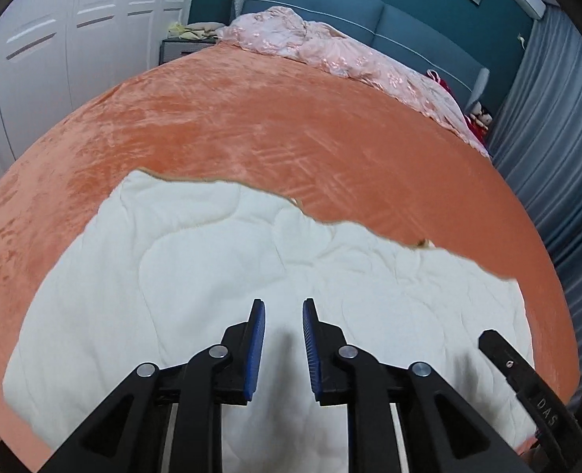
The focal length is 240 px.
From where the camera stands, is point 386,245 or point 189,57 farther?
point 189,57

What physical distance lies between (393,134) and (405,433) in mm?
705

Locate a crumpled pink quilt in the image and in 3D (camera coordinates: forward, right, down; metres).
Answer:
(323, 45), at (0.957, 0.173, -0.979)

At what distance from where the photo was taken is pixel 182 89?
1.476 feet

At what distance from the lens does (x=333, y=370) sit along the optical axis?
7.2 cm

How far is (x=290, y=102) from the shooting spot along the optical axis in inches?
20.91

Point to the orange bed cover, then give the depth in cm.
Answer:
(243, 132), 38.0 cm

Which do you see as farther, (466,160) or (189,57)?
(466,160)

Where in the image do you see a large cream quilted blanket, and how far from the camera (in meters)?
(213,270), 0.160 meters

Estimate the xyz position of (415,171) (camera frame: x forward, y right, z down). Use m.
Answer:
(0.491, 0.284, -0.150)

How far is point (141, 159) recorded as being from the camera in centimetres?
27.1

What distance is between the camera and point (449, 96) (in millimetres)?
1075

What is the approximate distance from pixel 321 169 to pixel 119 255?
0.308m

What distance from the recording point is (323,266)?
0.202 m

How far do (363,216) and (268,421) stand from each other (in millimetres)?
283

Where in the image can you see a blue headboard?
(401, 22)

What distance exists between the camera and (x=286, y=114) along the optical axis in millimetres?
474

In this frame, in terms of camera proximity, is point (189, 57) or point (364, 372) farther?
point (189, 57)

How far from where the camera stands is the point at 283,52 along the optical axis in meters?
0.961

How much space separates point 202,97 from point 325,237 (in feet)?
1.411

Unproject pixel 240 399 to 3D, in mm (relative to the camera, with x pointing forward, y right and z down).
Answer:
(61, -15, 50)
